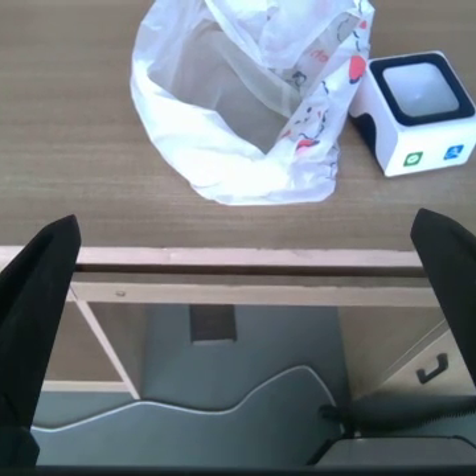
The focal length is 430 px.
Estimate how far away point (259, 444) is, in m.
0.974
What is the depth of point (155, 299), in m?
0.531
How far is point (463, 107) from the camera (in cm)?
42.4
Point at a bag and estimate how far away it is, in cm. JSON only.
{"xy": [249, 65], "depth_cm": 52.9}
